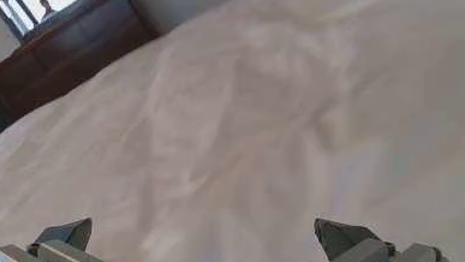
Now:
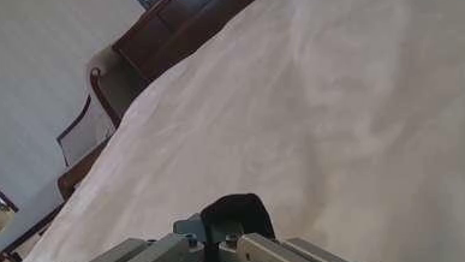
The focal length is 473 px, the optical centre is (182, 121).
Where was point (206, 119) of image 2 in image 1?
[68, 160]
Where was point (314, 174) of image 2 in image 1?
[147, 210]
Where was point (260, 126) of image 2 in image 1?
[113, 170]
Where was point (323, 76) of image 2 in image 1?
[167, 133]
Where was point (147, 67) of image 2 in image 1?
[15, 102]
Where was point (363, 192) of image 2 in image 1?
[175, 222]
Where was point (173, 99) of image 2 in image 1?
[40, 138]
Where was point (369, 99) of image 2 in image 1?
[194, 155]
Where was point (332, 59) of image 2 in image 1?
[176, 120]
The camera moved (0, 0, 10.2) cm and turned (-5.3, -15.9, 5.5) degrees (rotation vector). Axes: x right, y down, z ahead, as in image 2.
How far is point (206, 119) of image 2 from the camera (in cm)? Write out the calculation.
Match in image 1: (68, 160)
Lens distortion: small
Without the rotation = (68, 160) rotated by (5.3, 15.9, -5.5) degrees = (204, 120)
Disparity in x = 204 − 206 = -2 px, too small to triangulate
Depth ≈ 69.5 cm
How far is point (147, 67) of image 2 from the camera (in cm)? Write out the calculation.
Match in image 1: (15, 102)
Lens distortion: small
Without the rotation = (15, 102) rotated by (5.3, 15.9, -5.5) degrees = (149, 69)
Disparity in x = 149 − 147 = 2 px, too small to triangulate
Depth ≈ 326.2 cm
